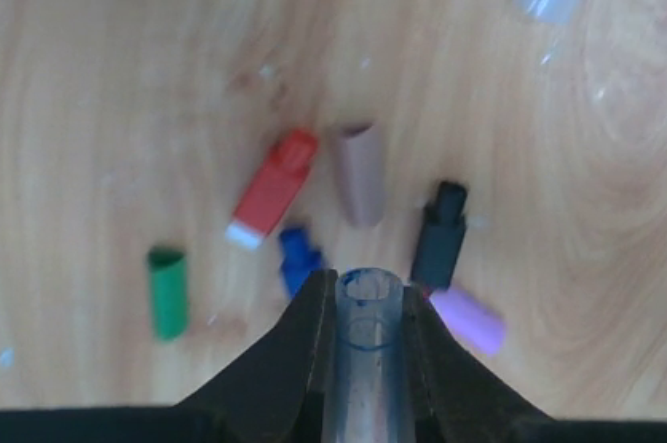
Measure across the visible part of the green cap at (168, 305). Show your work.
Physical size: about 3.1 cm
Edges: (165, 247), (170, 339)
Size in the image = sqrt((170 - 165)^2 + (339 - 247)^2) = 92 px
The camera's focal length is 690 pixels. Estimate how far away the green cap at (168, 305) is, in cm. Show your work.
Distance = focal length * physical size / size in the image = 690 * 3.1 / 92 = 23.2 cm
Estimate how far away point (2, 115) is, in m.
0.207
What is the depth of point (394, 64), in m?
0.190
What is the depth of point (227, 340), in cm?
24.1
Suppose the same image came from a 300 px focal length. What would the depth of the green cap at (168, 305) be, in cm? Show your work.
Distance = focal length * physical size / size in the image = 300 * 3.1 / 92 = 10.1 cm
